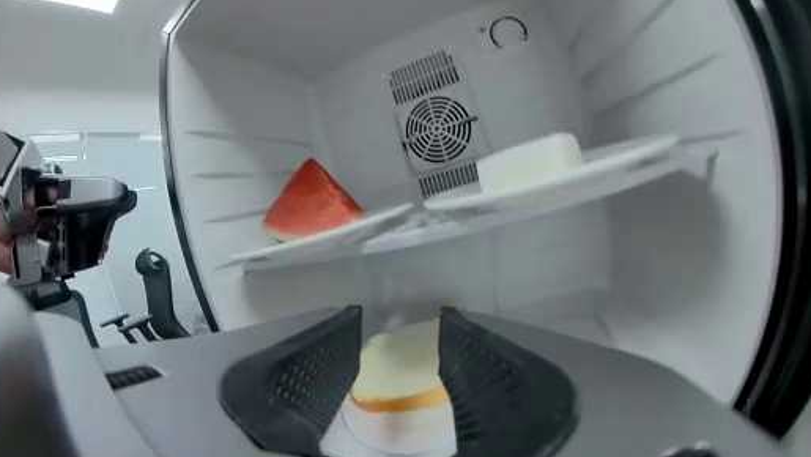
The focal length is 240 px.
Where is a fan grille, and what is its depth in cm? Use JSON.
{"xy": [438, 125], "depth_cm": 28.6}
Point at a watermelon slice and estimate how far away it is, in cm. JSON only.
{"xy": [312, 204], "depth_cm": 17.7}
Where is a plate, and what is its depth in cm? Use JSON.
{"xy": [358, 232], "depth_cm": 13.2}
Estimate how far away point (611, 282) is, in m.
0.24
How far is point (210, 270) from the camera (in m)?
0.16
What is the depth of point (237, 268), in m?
0.18
